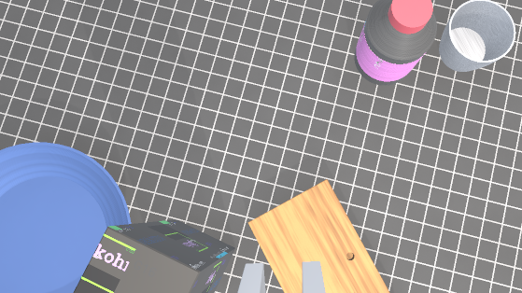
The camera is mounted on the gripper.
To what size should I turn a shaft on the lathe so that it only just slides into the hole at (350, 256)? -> 0.7 centimeters
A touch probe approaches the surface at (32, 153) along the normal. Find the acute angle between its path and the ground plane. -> 51 deg
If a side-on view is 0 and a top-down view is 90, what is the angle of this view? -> 82 deg
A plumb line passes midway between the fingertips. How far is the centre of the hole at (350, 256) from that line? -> 5.5 centimeters
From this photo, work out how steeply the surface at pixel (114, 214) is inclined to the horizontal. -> 36 deg
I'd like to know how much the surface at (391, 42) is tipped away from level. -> 56 deg
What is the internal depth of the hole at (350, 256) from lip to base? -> 1.1 centimeters
